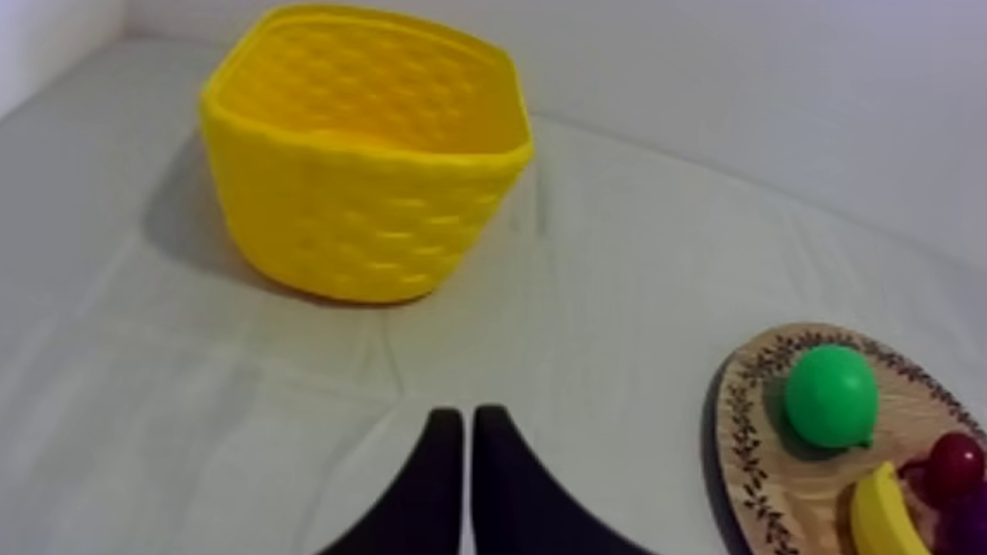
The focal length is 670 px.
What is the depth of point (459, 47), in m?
0.494
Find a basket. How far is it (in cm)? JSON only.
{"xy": [361, 154], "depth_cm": 32.1}
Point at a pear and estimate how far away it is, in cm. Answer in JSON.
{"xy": [830, 397], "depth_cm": 37.3}
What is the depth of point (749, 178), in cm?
69.9
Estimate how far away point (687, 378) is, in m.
0.433
